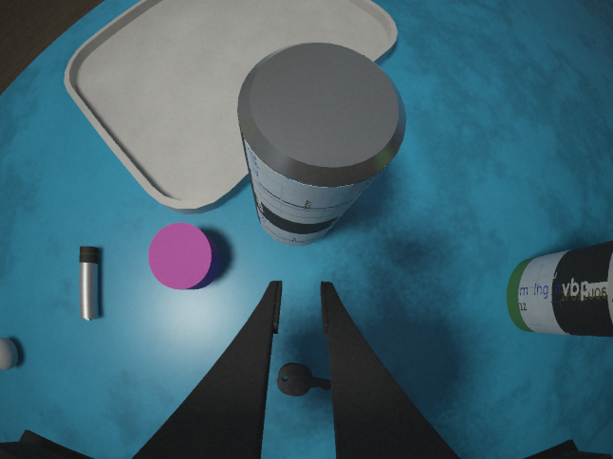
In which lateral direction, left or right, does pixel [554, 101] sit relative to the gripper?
From what I can see, right.

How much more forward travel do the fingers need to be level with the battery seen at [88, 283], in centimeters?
About 6.2 centimeters along the axis.

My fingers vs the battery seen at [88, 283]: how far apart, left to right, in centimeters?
Best guess: 14.5 centimeters left.

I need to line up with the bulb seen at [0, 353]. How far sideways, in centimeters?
Roughly 22.7 centimeters left for the bulb seen at [0, 353].

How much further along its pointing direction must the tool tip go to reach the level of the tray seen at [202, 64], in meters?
Still 0.181 meters.

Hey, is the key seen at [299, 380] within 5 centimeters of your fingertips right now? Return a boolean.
False

